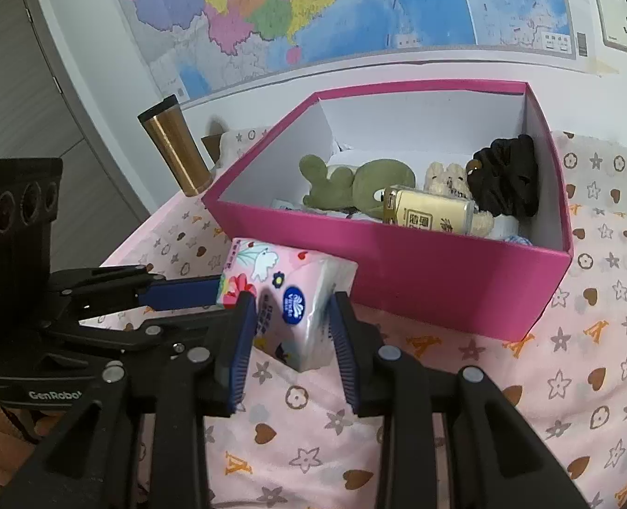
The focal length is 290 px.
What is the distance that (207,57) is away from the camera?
446mm

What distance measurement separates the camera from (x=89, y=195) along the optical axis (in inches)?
41.95

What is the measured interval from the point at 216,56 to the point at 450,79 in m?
0.435

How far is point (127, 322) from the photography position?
0.315 meters

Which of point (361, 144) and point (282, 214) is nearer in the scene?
point (282, 214)

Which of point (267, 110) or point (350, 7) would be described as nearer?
point (350, 7)

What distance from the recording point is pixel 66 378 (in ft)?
0.219

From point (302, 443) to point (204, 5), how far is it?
637 millimetres

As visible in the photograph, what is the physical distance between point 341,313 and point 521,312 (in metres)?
0.129

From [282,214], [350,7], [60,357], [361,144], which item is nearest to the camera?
[60,357]

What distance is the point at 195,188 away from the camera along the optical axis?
20.19 inches

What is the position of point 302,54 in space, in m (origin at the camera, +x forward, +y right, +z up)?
(0.356, -0.012, 0.301)

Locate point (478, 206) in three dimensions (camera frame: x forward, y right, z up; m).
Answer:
(0.240, 0.160, 0.042)

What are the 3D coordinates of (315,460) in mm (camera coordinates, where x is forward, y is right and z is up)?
(161, 4, -143)

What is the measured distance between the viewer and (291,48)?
0.355 metres

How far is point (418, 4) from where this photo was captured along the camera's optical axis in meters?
0.219

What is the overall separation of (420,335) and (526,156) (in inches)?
7.36

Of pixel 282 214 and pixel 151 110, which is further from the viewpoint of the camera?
pixel 151 110

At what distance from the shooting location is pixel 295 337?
0.123 metres

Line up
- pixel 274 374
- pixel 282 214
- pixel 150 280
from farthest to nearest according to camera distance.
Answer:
pixel 274 374, pixel 282 214, pixel 150 280

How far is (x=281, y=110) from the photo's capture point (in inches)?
18.50

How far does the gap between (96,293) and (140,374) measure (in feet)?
0.334

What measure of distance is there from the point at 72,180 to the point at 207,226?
1167 millimetres
